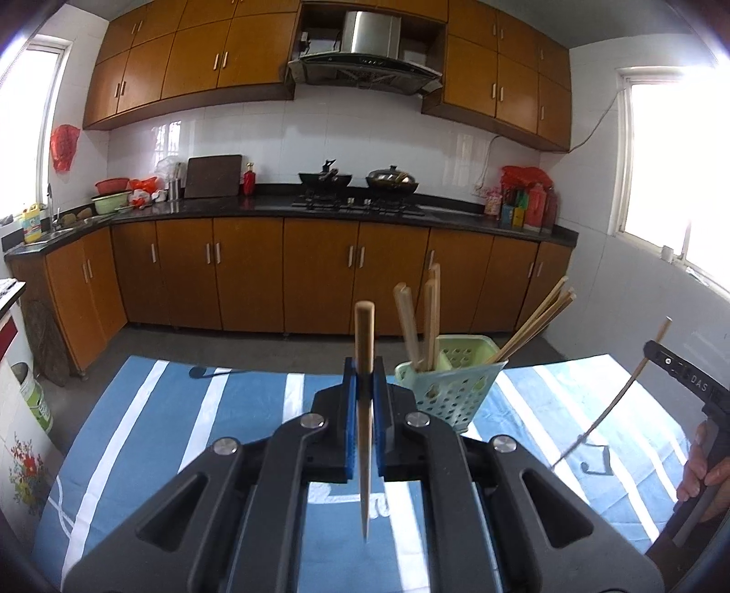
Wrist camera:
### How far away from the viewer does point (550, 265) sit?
The camera is 160.2 cm from point (550, 265).

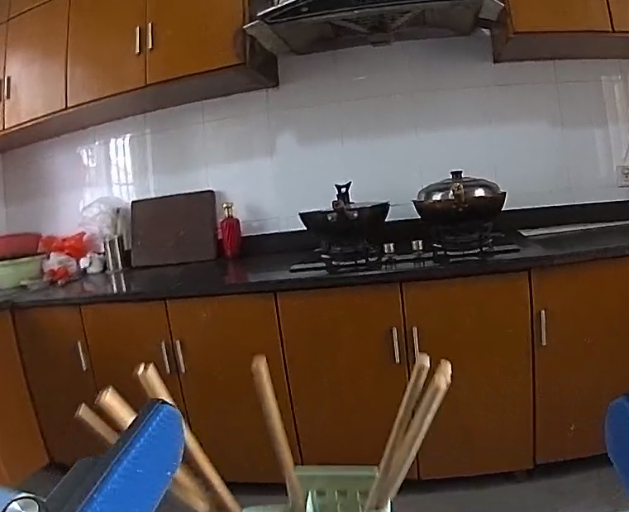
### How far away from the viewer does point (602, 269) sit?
The camera is 130.7 cm from point (602, 269).

